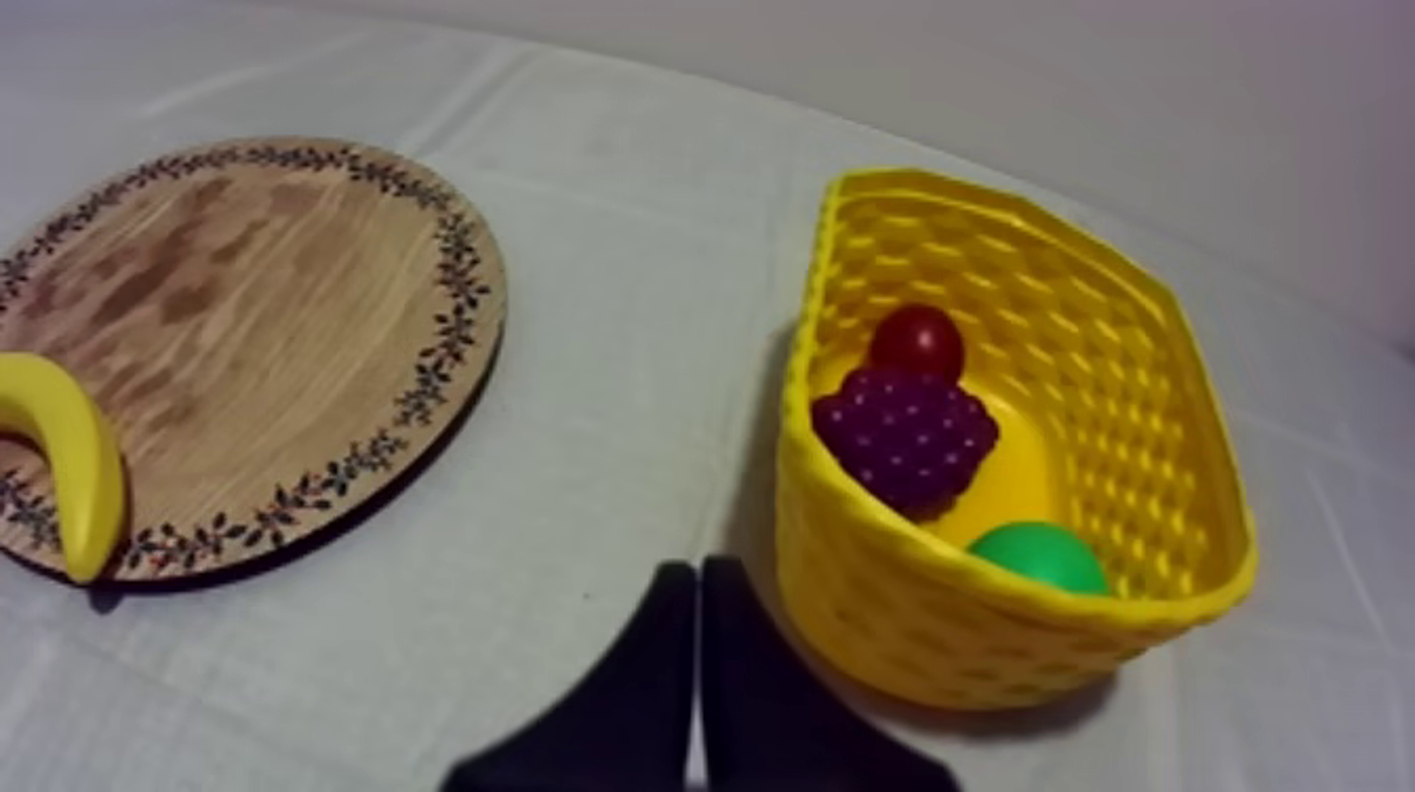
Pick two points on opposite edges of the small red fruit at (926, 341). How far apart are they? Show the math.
Physical size ~ 4.2 cm
Opposite edges: (875, 331), (962, 349)
Apparent size = sqrt((962 - 875)**2 + (349 - 331)**2) = 89 px
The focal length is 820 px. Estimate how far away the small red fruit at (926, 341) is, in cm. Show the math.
Depth = focal length * physical size / apparent size = 820 * 4.2 / 89 = 38.7 cm
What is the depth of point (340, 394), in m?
0.317
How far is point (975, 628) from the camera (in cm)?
22.2
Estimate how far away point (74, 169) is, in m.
0.383
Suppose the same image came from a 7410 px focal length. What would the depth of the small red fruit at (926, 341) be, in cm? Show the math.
Depth = focal length * physical size / apparent size = 7410 * 4.2 / 89 = 349.7 cm
